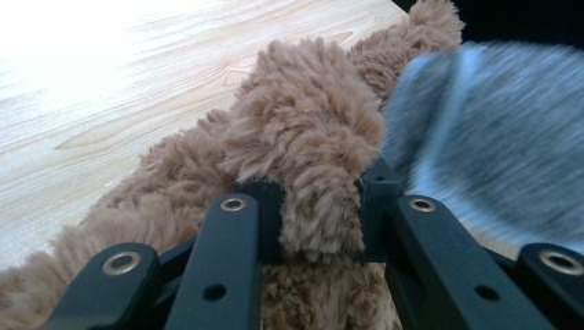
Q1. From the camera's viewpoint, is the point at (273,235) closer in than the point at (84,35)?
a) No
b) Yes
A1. b)

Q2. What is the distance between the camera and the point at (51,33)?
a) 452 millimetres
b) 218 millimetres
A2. b)

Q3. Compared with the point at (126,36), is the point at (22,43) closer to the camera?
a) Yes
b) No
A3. a)

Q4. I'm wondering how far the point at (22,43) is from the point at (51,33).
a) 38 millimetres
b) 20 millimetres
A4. b)

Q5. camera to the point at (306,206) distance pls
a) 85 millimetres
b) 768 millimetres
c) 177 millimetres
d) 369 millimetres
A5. a)

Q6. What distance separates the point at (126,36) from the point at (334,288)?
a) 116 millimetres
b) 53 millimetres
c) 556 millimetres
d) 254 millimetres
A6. d)

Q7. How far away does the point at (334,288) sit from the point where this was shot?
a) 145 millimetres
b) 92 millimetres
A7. b)

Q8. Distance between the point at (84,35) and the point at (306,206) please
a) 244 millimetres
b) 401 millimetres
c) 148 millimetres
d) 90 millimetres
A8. a)

